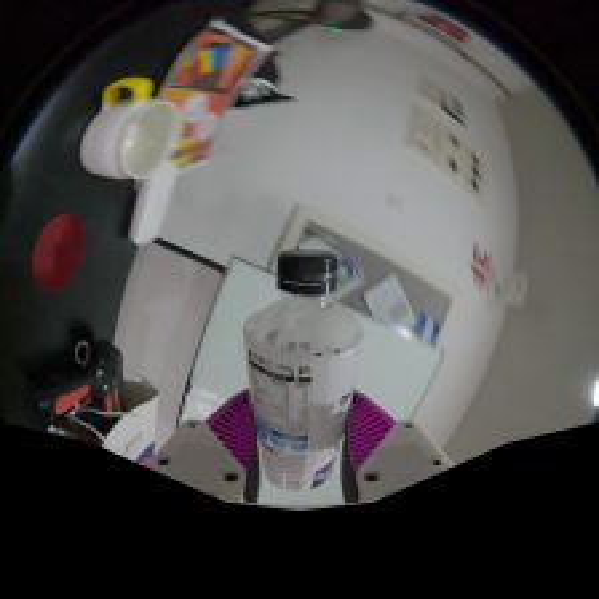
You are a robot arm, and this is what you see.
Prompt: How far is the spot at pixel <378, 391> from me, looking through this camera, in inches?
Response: 30.8 inches

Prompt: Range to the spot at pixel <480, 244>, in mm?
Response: 1217 millimetres

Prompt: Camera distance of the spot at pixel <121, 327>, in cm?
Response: 100.2 centimetres

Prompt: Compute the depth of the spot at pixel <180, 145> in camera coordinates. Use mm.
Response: 281 millimetres

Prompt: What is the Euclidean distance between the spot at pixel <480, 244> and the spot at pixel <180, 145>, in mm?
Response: 1719 millimetres

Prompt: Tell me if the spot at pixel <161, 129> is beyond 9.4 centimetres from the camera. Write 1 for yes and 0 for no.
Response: 1

